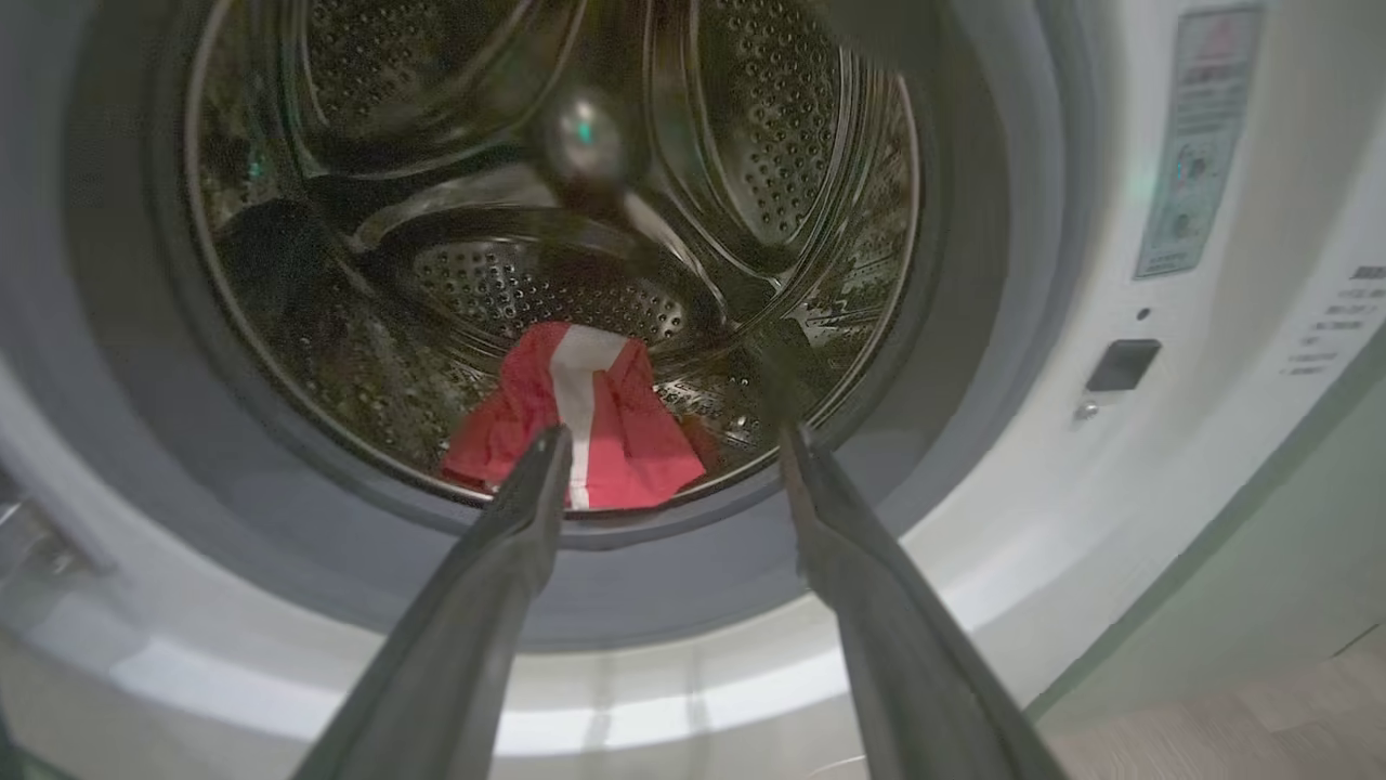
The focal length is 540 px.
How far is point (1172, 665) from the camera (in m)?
0.402
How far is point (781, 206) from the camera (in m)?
0.533
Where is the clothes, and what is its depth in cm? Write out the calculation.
Location: (628, 432)
Edges: (489, 395), (694, 446)
Apparent size = sqrt((694 - 489)^2 + (446 - 395)^2) = 211 px
Physical size ≈ 13.6 cm
Distance = focal length * physical size / apparent size = 540 * 13.6 / 211 = 34.8 cm
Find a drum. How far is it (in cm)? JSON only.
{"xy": [757, 164], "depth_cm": 50.4}
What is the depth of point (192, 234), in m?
0.194
